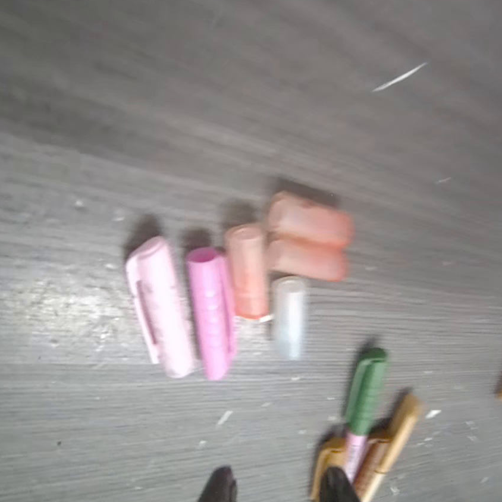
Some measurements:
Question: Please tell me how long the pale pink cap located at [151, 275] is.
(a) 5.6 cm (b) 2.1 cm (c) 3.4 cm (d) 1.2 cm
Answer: a

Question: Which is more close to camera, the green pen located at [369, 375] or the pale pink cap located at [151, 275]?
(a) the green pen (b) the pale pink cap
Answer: b

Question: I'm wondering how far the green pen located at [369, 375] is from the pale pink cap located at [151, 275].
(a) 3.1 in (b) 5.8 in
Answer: b

